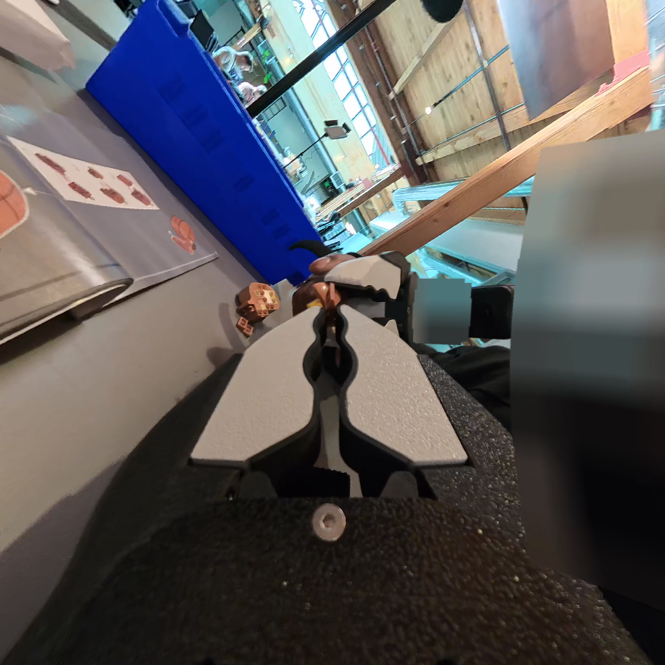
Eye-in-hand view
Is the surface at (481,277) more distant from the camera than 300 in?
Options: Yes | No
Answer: No
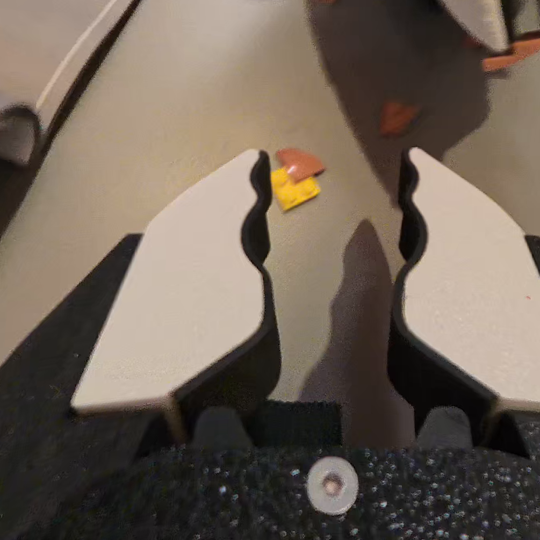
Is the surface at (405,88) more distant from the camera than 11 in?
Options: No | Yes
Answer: No
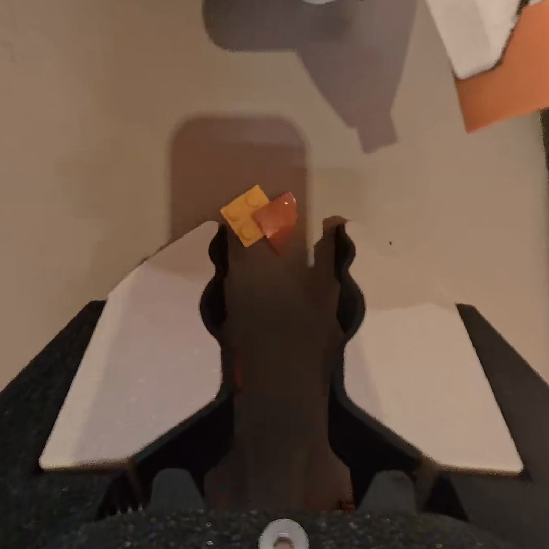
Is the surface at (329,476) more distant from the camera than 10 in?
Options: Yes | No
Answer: No
